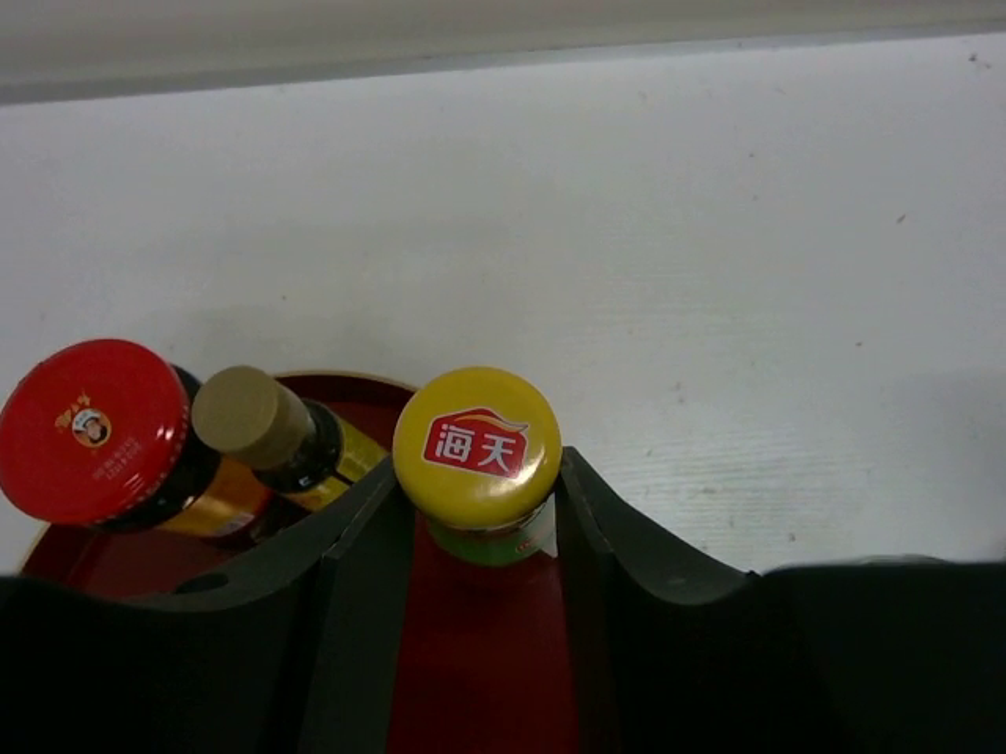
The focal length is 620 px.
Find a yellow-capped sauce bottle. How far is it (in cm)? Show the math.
Position in the image: (477, 451)
Endpoints: (395, 466), (558, 466)
Size in the image = 558 - 395 = 163 px
Physical size ≈ 3.1 cm
Distance from the camera = focal length × physical size / size in the image = 620 × 3.1 / 163 = 11.8 cm
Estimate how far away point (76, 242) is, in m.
0.399
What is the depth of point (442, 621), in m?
0.308
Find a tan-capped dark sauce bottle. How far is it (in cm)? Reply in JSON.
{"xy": [302, 448], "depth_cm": 21.4}
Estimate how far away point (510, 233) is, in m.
0.381
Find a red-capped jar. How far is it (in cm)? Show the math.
Position in the image: (102, 451)
Endpoints: (132, 530), (146, 350)
Size in the image = √((146 - 132)² + (530 - 350)²) = 181 px
Physical size ≈ 6.4 cm
Distance from the camera = focal length × physical size / size in the image = 620 × 6.4 / 181 = 21.9 cm
